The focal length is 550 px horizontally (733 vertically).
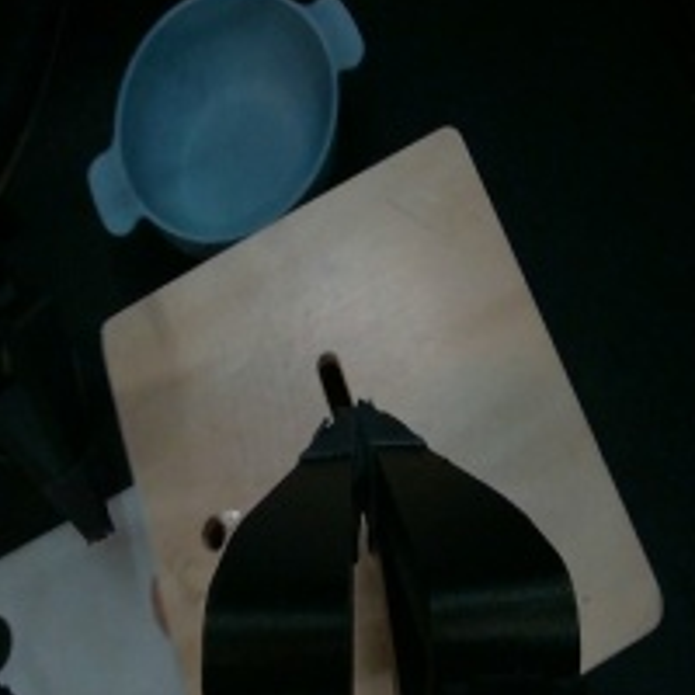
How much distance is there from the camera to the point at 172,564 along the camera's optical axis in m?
0.18

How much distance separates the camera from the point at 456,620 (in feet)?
0.24

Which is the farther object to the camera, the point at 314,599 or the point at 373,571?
the point at 373,571

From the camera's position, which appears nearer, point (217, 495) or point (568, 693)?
point (568, 693)

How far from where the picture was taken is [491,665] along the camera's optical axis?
7.1cm

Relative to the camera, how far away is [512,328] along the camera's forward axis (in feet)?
0.63

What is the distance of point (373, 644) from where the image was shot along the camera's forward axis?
0.17 meters

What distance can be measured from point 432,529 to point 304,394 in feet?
0.35

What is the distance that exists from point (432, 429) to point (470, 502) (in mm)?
92

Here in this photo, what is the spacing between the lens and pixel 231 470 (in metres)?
0.18

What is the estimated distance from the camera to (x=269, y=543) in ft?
0.27

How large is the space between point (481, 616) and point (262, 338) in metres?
0.14

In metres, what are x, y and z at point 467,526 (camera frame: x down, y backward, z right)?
(0.021, -0.086, 0.019)

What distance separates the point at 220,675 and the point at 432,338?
13.6 cm

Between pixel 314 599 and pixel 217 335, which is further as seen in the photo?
pixel 217 335

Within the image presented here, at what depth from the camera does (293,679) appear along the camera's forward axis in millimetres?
70

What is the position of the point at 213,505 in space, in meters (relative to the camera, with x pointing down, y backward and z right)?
(0.040, -0.182, -0.045)

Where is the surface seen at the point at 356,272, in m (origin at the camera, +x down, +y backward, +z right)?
(-0.020, -0.200, 0.003)

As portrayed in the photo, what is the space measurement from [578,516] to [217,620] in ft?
0.46

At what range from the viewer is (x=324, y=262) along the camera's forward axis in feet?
0.66
